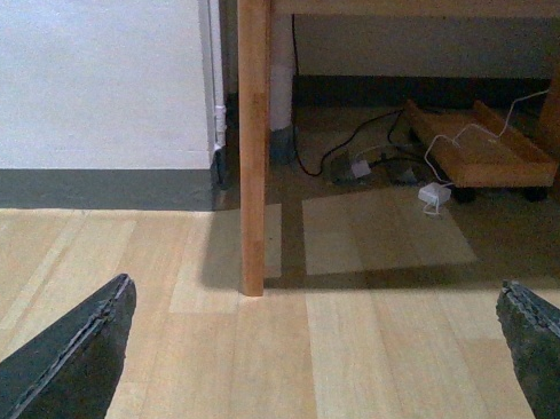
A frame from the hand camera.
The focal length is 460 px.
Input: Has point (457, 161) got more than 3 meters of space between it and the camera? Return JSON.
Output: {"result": false}
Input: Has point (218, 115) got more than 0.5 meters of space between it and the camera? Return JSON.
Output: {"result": true}
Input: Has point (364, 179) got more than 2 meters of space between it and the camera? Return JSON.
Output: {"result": false}
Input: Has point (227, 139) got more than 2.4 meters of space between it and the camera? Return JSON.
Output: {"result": false}
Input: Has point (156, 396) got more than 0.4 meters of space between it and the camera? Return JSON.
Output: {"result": true}
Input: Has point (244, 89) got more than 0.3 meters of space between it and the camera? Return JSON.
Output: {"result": true}
